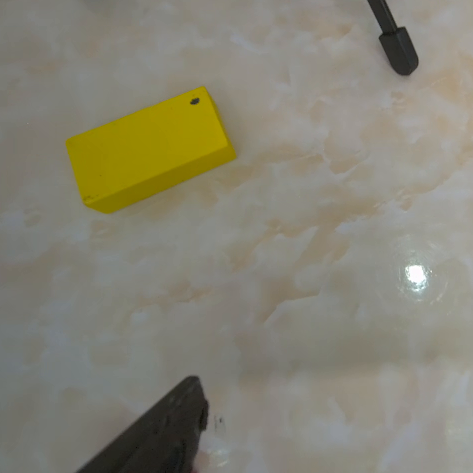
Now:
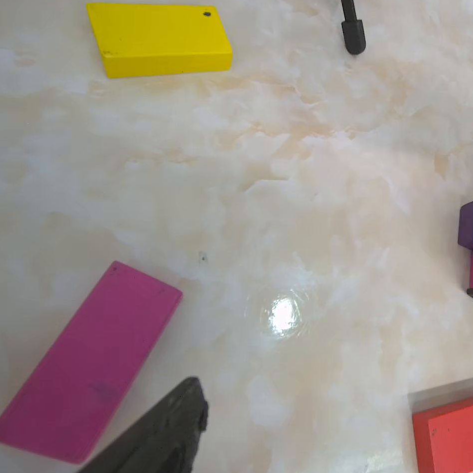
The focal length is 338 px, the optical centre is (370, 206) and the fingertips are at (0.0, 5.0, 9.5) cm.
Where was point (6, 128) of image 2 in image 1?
[22, 301]
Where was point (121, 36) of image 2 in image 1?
[101, 172]
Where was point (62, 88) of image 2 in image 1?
[67, 239]
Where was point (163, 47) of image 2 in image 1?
[145, 169]
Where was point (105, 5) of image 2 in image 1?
[85, 136]
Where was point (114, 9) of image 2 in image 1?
[93, 138]
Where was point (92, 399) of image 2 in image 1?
out of view
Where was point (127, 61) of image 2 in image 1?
[111, 199]
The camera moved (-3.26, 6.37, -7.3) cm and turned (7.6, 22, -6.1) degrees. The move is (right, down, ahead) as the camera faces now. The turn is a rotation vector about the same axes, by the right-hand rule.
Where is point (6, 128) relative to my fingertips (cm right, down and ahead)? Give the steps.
Match in image 1: (22, 301)
Lens distortion: small
With the camera's turn undone = (22, 301) rotated by (-7.6, -22, 6.1) degrees = (-543, 377)
Shift in x = -543 - 6 = -549 px
Pixels from centre = -543 - 370 = -913 px
Depth = (focal length × move right - pixels from centre × move ahead) / shift = (338 × (-3.26) - (-913) × (-7.3)) / (-549) = (-1101.88 - 6664.9) / (-549) = -7766.78 / (-549) = 14.1 cm
Right of the camera ≈ -15.3 cm
Down from the camera ≈ -3.1 cm
Offset = (right, down, depth) - fingertips = (-15.3, -3.1, 14.1) - (0.0, 5.0, 9.5) = (-15.3, -8.1, 4.6) cm
Would closing now pinch that exact spot? no
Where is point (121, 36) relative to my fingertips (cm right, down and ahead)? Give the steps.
Match in image 1: (101, 172)
Lens distortion: small
With the camera's turn undone = (101, 172) rotated by (-7.6, -22, 6.1) degrees = (-212, 157)
Shift in x = -212 - 121 = -333 px
Pixels from centre = -212 - 370 = -582 px
Depth = (focal length × move right - pixels from centre × move ahead) / shift = (338 × (-3.26) - (-582) × (-7.3)) / (-333) = (-1101.88 - 4248.6) / (-333) = -5350.48 / (-333) = 16.1 cm
Right of the camera ≈ -11.9 cm
Down from the camera ≈ -7.6 cm
Offset = (right, down, depth) - fingertips = (-11.9, -7.6, 16.1) - (0.0, 5.0, 9.5) = (-11.9, -12.6, 6.6) cm
Would closing now pinch that exact spot? no
